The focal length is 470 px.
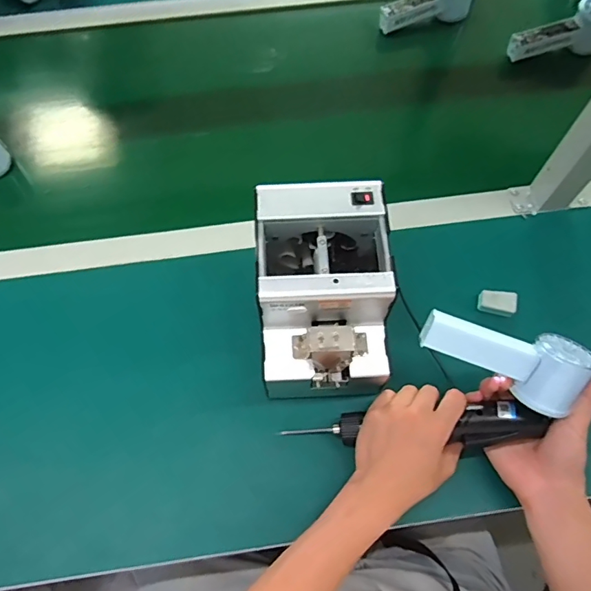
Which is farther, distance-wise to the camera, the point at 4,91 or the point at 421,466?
the point at 4,91

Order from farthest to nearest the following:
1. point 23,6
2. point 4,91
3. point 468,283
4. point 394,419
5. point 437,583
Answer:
1. point 4,91
2. point 23,6
3. point 468,283
4. point 437,583
5. point 394,419

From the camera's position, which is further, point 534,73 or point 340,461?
point 534,73

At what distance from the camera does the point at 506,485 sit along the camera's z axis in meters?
0.462

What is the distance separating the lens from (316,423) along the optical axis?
0.515 metres

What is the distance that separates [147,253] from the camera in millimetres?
603

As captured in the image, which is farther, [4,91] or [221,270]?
[4,91]

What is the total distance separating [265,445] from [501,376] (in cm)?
26.0

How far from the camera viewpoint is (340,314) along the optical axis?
18.65 inches

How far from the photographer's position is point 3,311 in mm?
585

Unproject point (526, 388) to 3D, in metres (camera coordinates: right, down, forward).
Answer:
(0.212, 0.086, 0.427)

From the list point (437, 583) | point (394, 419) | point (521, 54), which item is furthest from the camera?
point (521, 54)

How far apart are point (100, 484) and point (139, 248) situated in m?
0.288

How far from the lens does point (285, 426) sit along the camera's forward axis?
1.710 ft

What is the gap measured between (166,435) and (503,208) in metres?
0.519

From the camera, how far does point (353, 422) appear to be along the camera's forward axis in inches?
18.74

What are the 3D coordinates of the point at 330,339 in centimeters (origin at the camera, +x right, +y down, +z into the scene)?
(3.3, 4.2, 44.1)

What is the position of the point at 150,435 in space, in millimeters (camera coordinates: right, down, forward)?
(-172, 167, 547)

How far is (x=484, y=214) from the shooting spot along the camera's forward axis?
64.5 centimetres

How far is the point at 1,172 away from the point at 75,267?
7.69 inches

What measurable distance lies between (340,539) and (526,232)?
0.467 metres

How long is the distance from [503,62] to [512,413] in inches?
24.89

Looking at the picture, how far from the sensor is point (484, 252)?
64.5cm
